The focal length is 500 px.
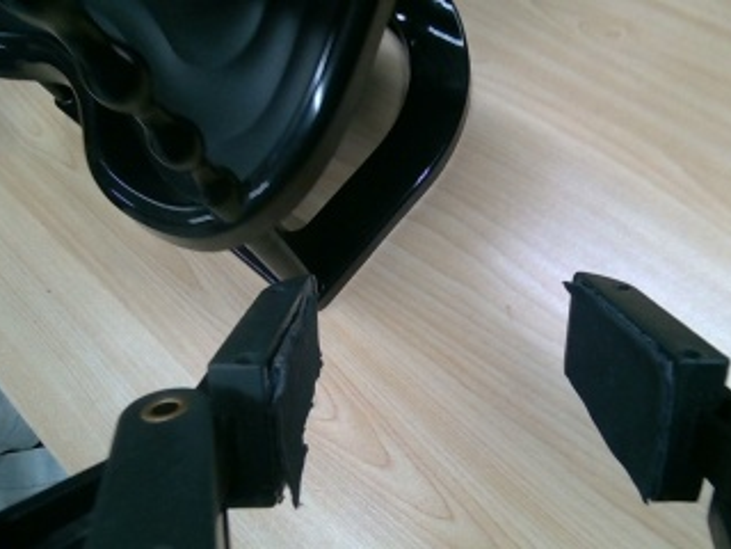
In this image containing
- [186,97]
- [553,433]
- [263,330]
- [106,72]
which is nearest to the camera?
[263,330]

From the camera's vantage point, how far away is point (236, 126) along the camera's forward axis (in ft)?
0.657

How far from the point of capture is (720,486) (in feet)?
0.211

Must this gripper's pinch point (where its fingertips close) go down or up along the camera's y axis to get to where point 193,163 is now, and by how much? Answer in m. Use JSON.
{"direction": "up", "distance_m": 0.043}

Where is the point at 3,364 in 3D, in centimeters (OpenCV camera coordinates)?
(-21.8, 5.5, 31.5)

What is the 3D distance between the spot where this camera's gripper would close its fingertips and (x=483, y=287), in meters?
0.165

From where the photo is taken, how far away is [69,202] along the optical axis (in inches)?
13.81

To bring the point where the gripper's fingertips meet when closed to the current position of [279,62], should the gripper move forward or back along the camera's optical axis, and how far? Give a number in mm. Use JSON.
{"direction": "forward", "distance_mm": 81}

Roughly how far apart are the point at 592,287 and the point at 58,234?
1.157 ft

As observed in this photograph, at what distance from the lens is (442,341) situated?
26.3cm

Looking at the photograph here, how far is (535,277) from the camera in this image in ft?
0.869

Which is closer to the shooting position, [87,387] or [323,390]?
[323,390]

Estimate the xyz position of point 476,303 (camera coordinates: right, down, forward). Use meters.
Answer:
(0.061, 0.016, 0.267)

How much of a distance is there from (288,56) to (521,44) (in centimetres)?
20.3

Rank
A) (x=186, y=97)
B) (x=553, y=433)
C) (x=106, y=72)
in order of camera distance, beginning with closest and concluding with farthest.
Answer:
1. (x=106, y=72)
2. (x=186, y=97)
3. (x=553, y=433)

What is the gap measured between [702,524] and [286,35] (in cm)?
27.3

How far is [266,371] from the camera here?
71mm

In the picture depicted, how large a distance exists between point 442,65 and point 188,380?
0.811 ft

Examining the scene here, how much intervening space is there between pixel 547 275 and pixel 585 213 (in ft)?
0.145

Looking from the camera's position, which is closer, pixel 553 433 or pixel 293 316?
pixel 293 316

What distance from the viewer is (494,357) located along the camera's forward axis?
255 millimetres

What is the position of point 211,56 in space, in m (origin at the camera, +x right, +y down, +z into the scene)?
(-0.063, -0.090, 0.209)

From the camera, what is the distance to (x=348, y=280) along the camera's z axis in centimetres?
28.6

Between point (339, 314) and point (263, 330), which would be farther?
point (339, 314)

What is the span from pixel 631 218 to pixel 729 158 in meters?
0.068

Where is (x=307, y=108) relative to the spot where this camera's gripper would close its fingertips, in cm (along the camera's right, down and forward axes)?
(-3.8, -6.8, 7.0)

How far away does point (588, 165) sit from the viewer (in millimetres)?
283
